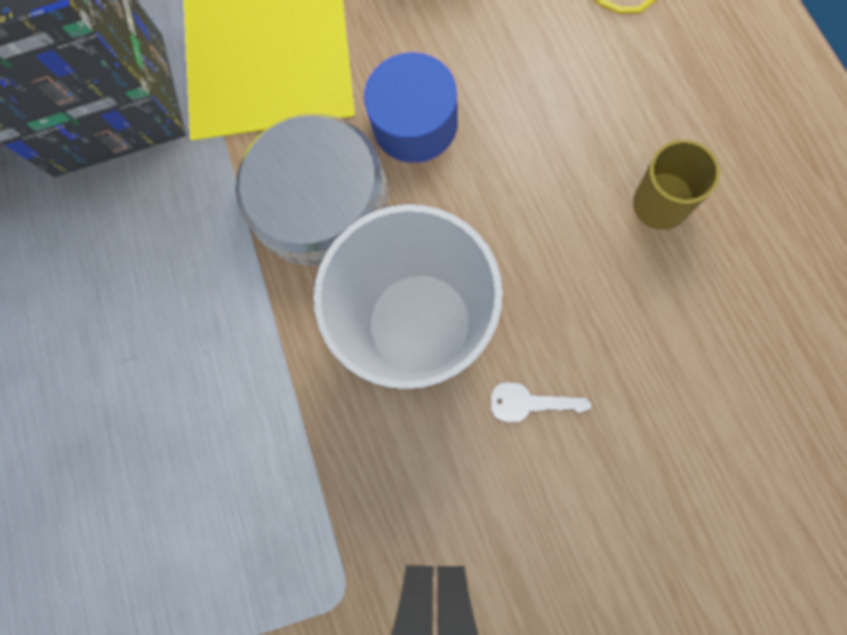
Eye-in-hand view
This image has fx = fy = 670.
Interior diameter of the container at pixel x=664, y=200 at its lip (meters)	0.03 m
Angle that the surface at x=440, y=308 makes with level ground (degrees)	0°
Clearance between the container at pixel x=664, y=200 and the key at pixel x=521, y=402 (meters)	0.11 m
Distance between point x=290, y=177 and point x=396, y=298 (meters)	0.09 m
